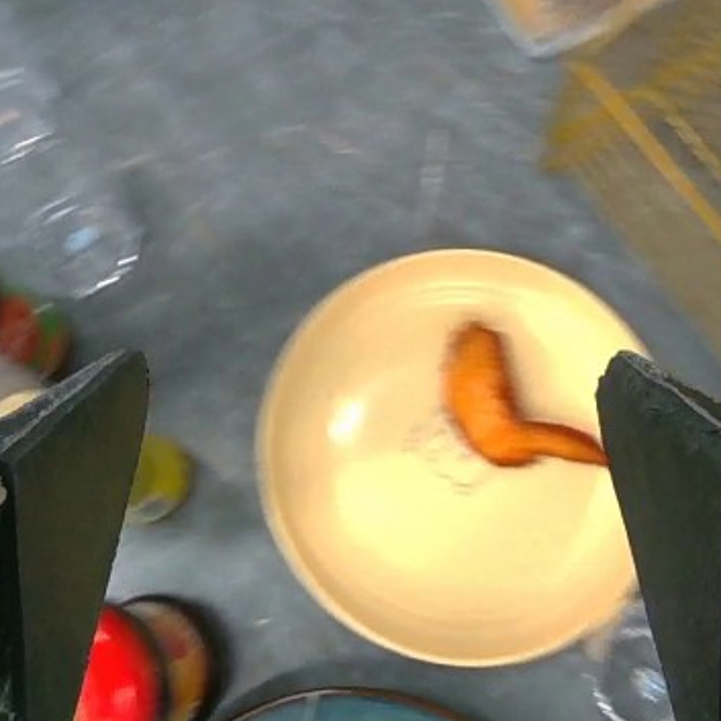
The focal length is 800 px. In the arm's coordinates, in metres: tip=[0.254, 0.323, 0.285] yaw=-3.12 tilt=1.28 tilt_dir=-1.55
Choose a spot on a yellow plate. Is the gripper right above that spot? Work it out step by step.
Yellow plate: pixel (454, 558)
Where the gripper would land: (381, 518)
Error right in the picture: about 0.036 m
Error up in the picture: about -0.020 m
Picture right, in the arm's axes = (cos(yaw), sin(yaw)) = (cos(-3.12), sin(-3.12)) = (-1.000, -0.022)
Picture up, in the arm's axes = (-sin(yaw), cos(yaw)) = (0.022, -1.000)
Move = error right * picture right + error up * picture up = 0.036 * (-1.000, -0.022) + (-0.020) * (0.022, -1.000) = (-0.036, 0.019) m
Target = tip + move = (0.254, 0.323) + (-0.036, 0.019) = (0.218, 0.342) m
Distance to move = sqrt((-0.036)^2 + 0.019^2) = 0.041 m
Lined up (within 0.02 m)? 0.041 >= 0.02, so no
